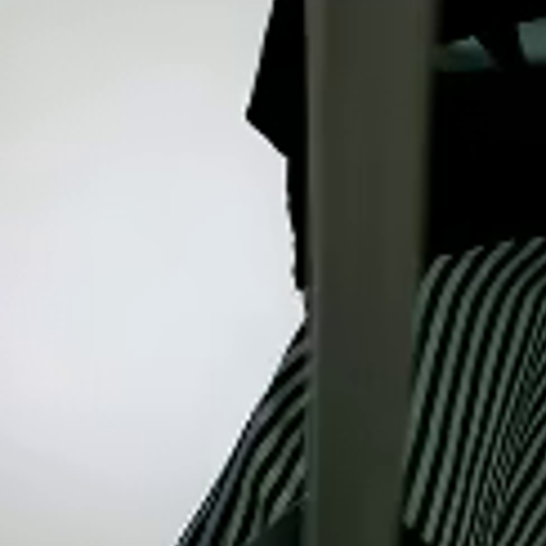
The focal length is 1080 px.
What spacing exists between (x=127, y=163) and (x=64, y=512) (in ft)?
0.458

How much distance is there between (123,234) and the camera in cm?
41.9

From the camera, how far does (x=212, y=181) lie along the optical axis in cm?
41.8

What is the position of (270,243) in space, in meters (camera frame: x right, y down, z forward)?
(-0.001, -0.011, 0.419)

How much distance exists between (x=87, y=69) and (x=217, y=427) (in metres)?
0.146

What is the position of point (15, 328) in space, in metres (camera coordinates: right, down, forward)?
(-0.100, 0.022, 0.420)

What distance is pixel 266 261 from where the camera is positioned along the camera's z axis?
42.0 centimetres

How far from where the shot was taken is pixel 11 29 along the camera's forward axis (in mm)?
416

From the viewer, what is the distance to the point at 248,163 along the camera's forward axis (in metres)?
0.418

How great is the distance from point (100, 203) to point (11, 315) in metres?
0.056

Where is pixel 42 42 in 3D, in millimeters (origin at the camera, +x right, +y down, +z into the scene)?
(-86, -86, 417)

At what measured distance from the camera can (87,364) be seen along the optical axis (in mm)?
422

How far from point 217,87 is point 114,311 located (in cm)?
9.4

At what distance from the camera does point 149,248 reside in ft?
1.375

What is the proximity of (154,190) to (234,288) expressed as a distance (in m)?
0.049

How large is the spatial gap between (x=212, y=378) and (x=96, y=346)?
47 millimetres

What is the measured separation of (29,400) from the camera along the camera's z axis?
0.422 m

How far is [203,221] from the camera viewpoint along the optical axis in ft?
1.375
